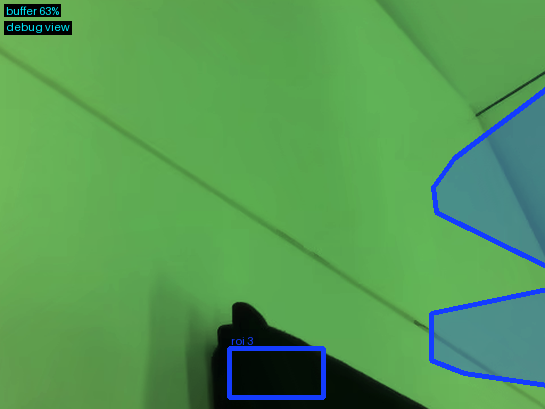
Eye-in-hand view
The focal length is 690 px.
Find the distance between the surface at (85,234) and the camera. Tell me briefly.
Somewhere near 24.1 cm.
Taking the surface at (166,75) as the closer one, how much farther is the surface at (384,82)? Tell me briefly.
36.2 cm.
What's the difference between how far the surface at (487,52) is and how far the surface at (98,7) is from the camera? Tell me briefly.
It's 64.1 cm farther away.
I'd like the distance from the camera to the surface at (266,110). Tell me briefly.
43.2 cm or so.
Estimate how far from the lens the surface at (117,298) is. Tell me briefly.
Close to 23.6 cm.
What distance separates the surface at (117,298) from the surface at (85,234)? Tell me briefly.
Looks like 2.5 cm.
